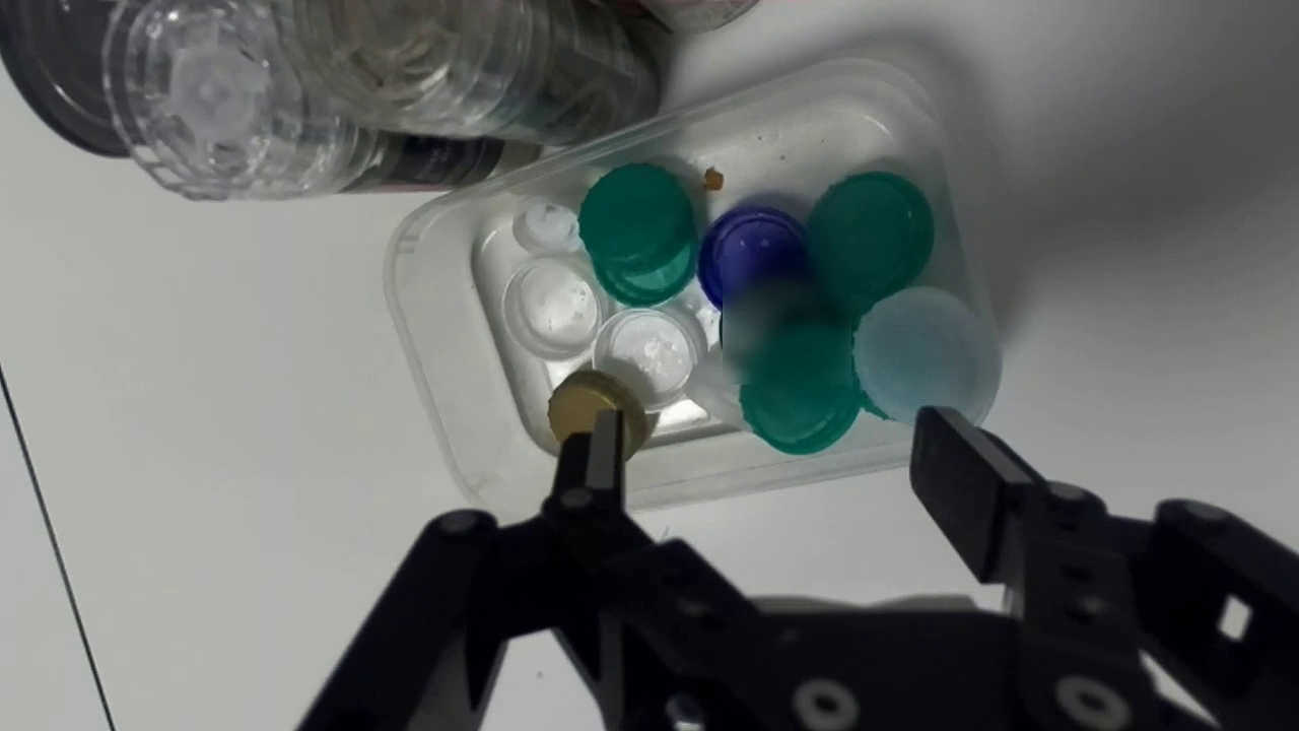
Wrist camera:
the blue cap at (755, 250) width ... 2.6 centimetres.
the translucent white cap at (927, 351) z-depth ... 19.3 centimetres.
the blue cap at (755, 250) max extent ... 3.8 centimetres.
